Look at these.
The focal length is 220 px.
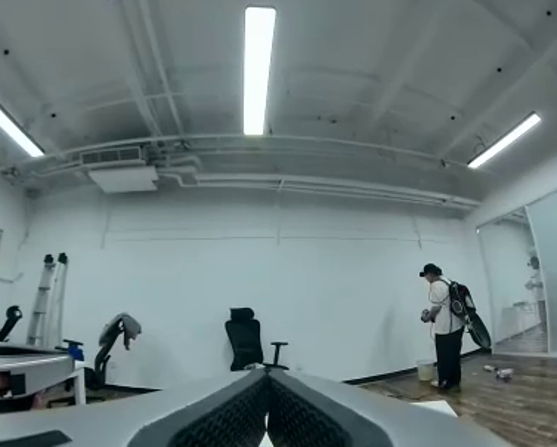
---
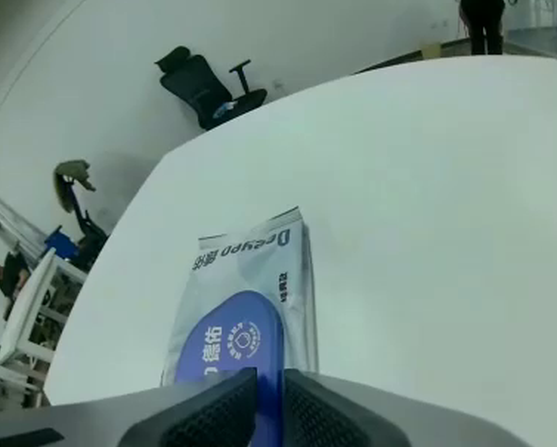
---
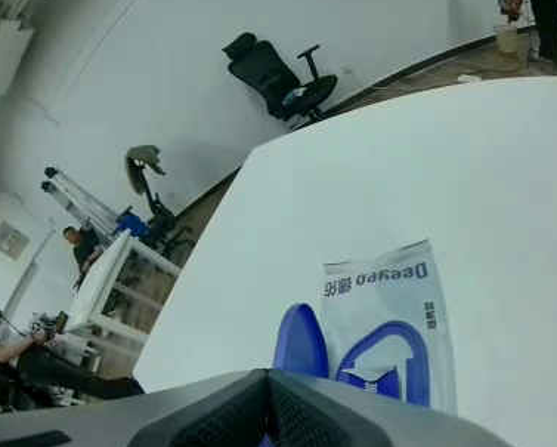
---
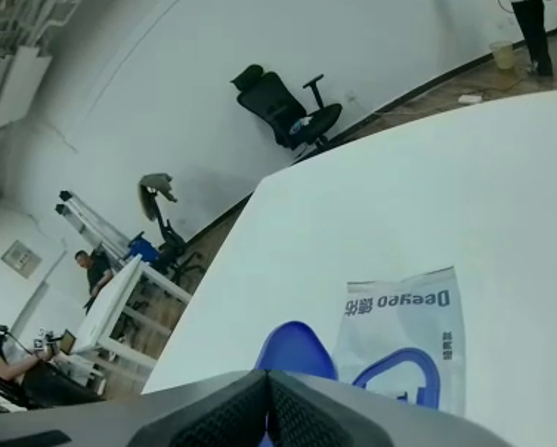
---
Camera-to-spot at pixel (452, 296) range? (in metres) around 0.16 m
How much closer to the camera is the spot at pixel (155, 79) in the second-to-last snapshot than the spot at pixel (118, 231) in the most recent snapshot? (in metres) 0.93 m
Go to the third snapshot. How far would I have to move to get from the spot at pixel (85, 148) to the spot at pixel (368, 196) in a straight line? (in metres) around 3.15 m
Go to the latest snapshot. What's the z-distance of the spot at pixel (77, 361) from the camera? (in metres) around 1.93 m
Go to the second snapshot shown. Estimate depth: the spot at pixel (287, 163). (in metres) around 0.27 m
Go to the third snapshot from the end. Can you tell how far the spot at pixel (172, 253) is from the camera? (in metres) around 0.25 m
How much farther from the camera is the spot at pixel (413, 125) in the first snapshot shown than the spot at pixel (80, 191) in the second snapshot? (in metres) 1.06 m
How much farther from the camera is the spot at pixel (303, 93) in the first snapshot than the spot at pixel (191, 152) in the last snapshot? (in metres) 0.37 m
